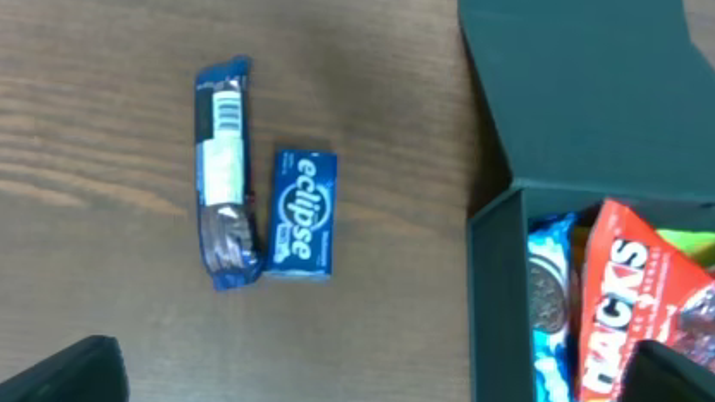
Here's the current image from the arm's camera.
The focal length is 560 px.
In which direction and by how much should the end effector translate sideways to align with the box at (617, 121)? Maybe 16.1 cm right.
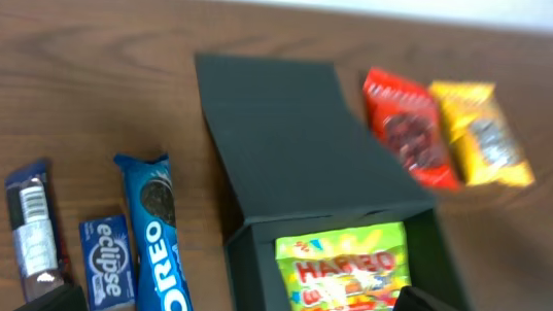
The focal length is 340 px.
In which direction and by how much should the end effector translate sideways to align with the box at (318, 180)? Maybe 7.7 cm right.
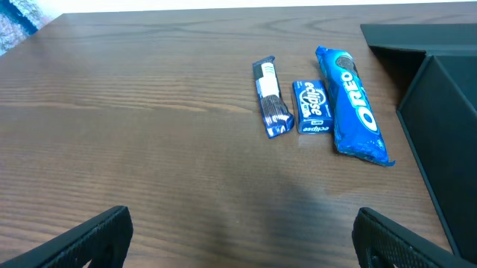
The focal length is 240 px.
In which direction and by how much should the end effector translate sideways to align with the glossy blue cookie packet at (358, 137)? Maybe 11.5 cm right.
